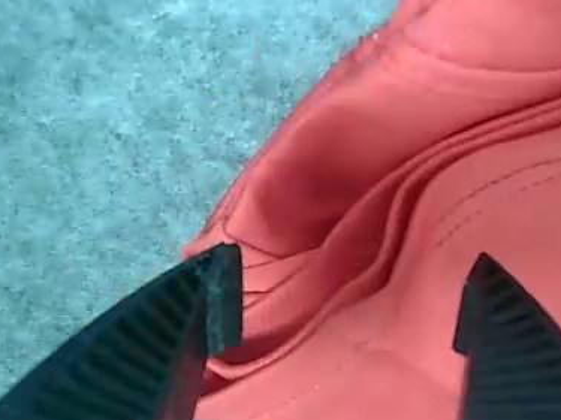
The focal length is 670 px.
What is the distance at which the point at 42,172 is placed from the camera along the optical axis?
151mm

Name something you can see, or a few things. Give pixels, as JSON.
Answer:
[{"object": "folded red shirt", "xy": [540, 171]}]

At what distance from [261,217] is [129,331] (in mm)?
41

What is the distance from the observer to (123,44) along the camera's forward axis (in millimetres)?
134

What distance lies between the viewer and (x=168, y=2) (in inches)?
5.07

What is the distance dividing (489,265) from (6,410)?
8.1cm

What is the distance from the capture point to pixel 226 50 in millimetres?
134

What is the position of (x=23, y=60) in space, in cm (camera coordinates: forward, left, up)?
(13.6, 5.2, 3.0)

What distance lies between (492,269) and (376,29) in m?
0.050

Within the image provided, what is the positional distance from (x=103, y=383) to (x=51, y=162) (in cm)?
7.0

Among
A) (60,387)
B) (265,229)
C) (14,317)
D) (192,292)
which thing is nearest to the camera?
(60,387)

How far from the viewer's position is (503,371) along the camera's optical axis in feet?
0.316

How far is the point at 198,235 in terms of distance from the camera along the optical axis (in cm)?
15.8

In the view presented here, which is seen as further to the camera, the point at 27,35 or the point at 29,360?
the point at 29,360

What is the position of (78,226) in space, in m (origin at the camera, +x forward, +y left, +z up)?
(0.158, 0.047, -0.004)

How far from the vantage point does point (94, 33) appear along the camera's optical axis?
133 mm

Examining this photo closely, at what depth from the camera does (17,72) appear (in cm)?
13.8

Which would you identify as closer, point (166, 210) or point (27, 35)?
point (27, 35)
